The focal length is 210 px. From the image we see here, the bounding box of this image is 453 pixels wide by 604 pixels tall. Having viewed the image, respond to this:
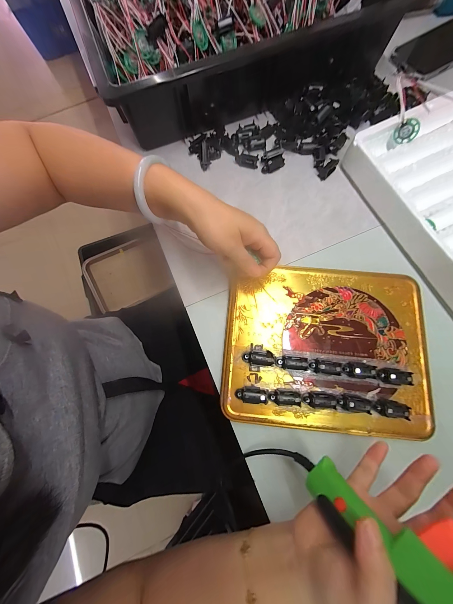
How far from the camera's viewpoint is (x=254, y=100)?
1.148 feet

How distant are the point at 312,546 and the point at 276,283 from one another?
9.64 inches

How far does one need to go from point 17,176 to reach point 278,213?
318mm

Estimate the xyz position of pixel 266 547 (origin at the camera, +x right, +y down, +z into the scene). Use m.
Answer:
(0.036, 0.221, 0.193)

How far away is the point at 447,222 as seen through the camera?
0.27 meters

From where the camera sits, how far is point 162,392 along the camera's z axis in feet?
1.39

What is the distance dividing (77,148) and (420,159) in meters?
0.43

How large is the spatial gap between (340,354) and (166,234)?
275 mm

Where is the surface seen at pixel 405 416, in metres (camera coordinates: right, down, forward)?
(0.194, 0.124, 0.232)

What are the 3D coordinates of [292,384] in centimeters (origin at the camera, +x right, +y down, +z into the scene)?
(7.7, 9.6, 24.9)

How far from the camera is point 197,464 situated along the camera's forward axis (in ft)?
1.46

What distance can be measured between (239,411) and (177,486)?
31.1 cm

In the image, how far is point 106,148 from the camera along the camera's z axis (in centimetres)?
23.0

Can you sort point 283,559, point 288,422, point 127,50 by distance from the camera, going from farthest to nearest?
point 127,50
point 288,422
point 283,559

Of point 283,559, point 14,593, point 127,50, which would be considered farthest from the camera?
point 127,50

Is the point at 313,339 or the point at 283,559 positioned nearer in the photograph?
the point at 283,559

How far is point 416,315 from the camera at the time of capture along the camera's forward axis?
26.5cm

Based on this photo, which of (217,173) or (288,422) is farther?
(217,173)

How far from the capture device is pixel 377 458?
0.20 m

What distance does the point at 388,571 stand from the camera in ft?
0.43

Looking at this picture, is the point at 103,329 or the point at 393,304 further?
the point at 103,329

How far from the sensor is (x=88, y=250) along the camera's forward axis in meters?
0.87

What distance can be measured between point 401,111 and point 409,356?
32.6 cm
